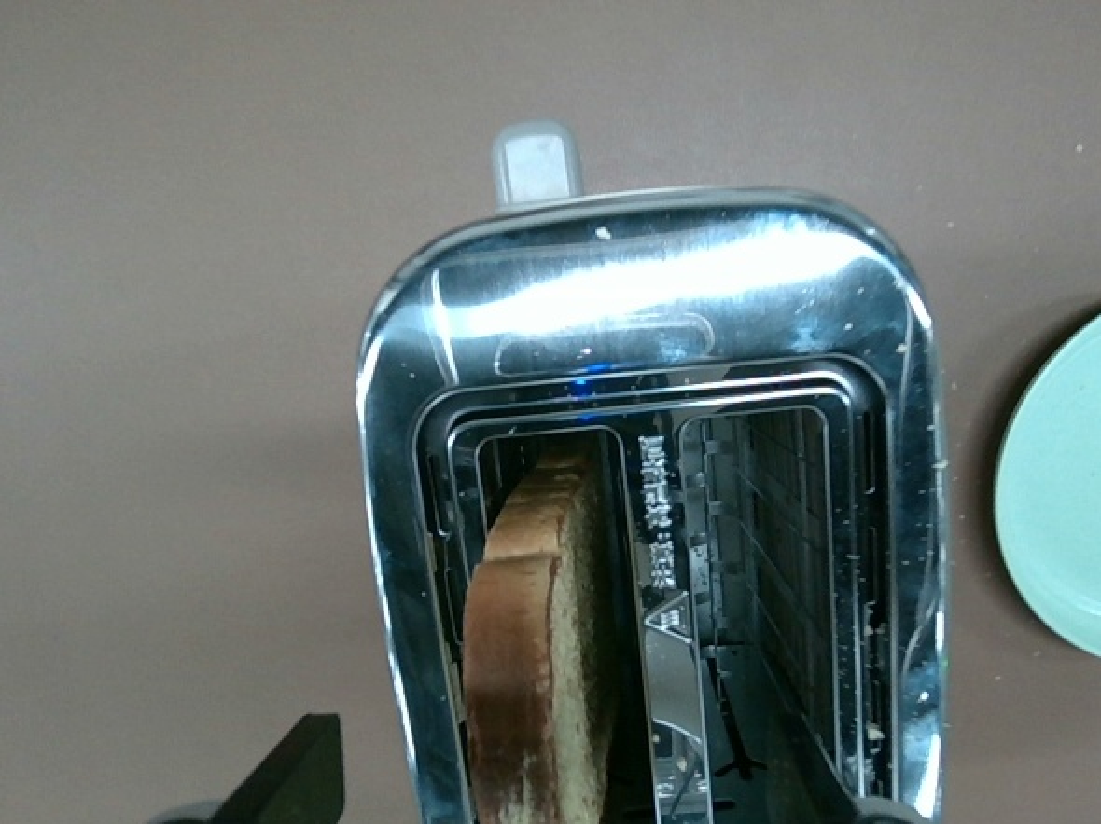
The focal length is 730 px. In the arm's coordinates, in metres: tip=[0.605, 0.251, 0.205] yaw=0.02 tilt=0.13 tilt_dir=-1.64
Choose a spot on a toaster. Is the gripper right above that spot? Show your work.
Toaster: at (732, 336)
Going straight down, the gripper lands at: (557, 728)
Offset right in the picture ≈ 0.043 m
Offset up in the picture ≈ 0.085 m
Picture right, in the arm's axes = (cos(yaw), sin(yaw)) = (cos(0.02), sin(0.02)) = (1.000, 0.020)
Picture up, in the arm's axes = (-sin(yaw), cos(yaw)) = (-0.020, 1.000)
Move = offset right × picture right + offset up × picture up = 0.043 × (1.000, 0.020) + 0.085 × (-0.020, 1.000) = (0.041, 0.086) m
Target = tip + move = (0.605, 0.251) + (0.041, 0.086) = (0.646, 0.337) m
Distance to move = √(0.041² + 0.086²) = 0.095 m
Lined up (within 0.02 m)? 0.095 ≥ 0.02, so no
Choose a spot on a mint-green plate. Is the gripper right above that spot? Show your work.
Mint-green plate: at (1096, 461)
Going straight down, the gripper lands at: (557, 728)
Offset right in the picture ≈ 0.258 m
Offset up in the picture ≈ 0.009 m
Picture right, in the arm's axes = (cos(yaw), sin(yaw)) = (cos(0.02), sin(0.02)) = (1.000, 0.020)
Picture up, in the arm's axes = (-sin(yaw), cos(yaw)) = (-0.020, 1.000)
Move = offset right × picture right + offset up × picture up = 0.258 × (1.000, 0.020) + 0.009 × (-0.020, 1.000) = (0.258, 0.014) m
Target = tip + move = (0.605, 0.251) + (0.258, 0.014) = (0.863, 0.265) m
Distance to move = √(0.258² + 0.014²) = 0.258 m
Lined up (within 0.02 m)? 0.258 ≥ 0.02, so no
